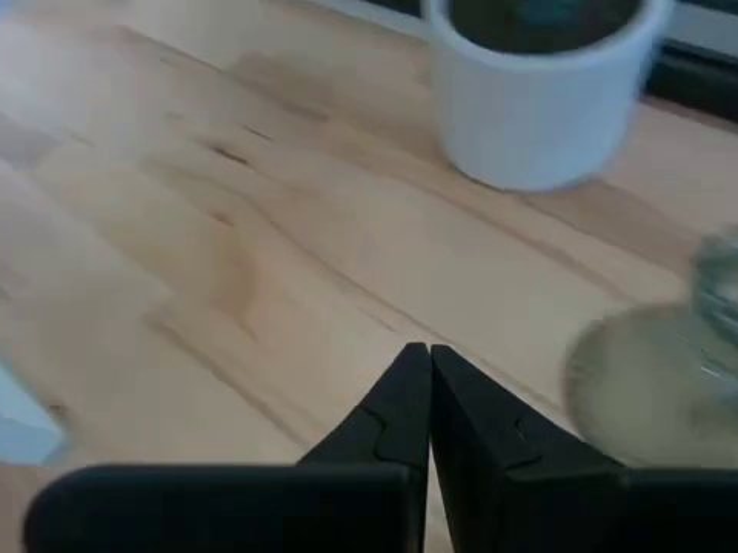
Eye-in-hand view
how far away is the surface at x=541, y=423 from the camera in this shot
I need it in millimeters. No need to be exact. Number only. 68
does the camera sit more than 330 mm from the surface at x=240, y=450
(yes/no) No
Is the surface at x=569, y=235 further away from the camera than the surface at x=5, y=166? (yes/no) No
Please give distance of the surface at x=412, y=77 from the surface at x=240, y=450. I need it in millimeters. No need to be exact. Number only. 227
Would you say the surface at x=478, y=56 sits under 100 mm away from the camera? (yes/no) No
